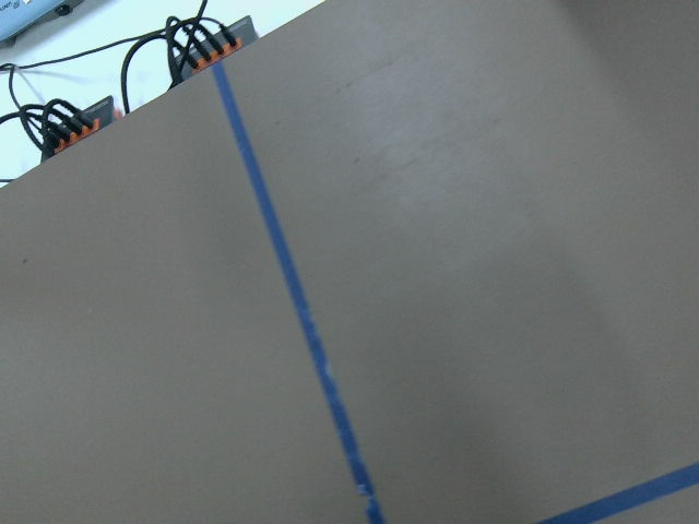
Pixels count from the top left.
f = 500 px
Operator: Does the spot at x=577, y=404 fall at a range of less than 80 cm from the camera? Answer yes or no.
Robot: Yes
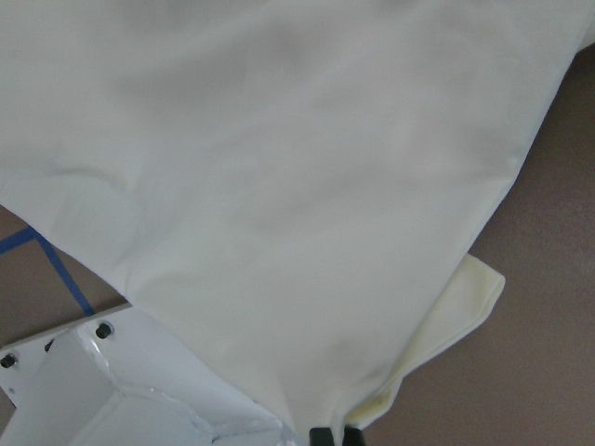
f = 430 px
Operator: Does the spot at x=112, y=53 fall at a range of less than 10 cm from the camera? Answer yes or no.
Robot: No
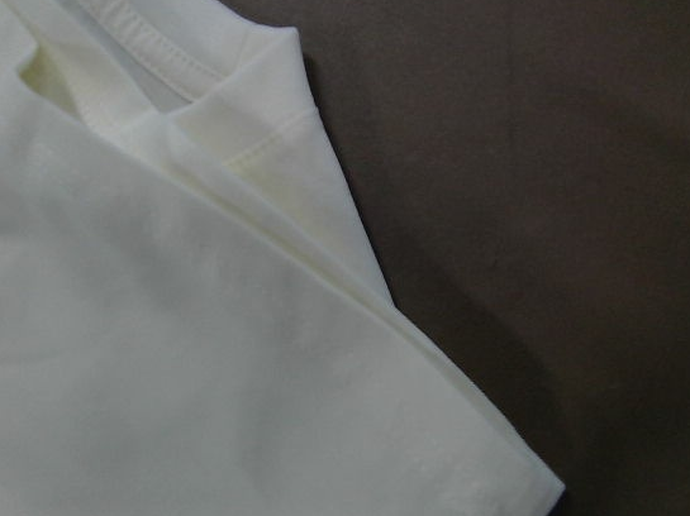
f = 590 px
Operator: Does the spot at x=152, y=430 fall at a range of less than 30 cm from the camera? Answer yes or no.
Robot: Yes
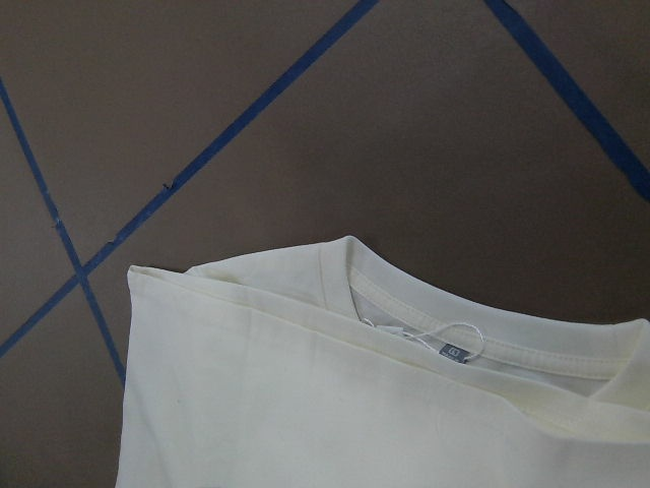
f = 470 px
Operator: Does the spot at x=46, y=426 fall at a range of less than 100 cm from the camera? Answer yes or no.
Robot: Yes
